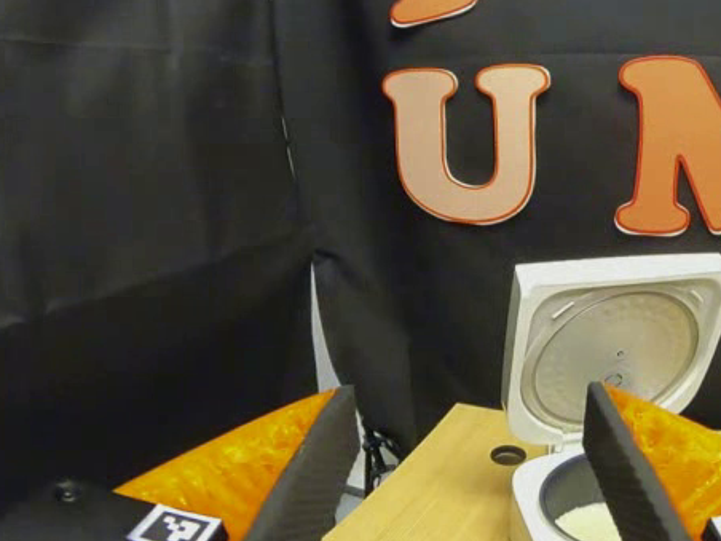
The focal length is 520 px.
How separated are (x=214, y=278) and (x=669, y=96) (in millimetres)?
846

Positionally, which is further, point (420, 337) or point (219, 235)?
point (420, 337)

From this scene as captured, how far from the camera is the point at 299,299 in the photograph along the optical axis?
1136 mm

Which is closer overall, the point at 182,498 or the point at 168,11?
the point at 182,498

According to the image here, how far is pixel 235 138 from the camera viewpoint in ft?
3.139

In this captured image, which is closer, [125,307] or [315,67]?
[125,307]

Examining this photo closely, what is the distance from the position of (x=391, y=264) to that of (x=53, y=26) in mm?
840

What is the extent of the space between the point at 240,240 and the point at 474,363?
1.793 feet

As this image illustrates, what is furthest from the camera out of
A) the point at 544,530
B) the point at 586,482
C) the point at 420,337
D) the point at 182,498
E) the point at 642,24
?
the point at 420,337

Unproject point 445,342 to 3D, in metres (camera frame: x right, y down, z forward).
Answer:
(0.175, 0.176, 1.065)

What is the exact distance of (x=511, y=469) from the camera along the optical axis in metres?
0.724

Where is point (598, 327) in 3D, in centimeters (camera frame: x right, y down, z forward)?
(22.2, 6.9, 44.6)

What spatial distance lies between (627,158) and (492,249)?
1.025 ft

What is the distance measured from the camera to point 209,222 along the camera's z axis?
0.905 meters

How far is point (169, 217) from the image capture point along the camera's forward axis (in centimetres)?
82.8

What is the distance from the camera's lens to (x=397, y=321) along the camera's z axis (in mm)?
1151

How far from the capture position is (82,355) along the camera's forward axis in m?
0.688

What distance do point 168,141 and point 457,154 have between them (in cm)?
51.8

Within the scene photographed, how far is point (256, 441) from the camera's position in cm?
12.5

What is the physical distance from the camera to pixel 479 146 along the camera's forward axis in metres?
0.843

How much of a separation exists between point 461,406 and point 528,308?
0.586 meters

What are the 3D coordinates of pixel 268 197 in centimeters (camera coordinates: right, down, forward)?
(-19.5, -16.7, 104.4)

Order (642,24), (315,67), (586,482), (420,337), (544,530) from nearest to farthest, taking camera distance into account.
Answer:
(544,530)
(586,482)
(642,24)
(315,67)
(420,337)
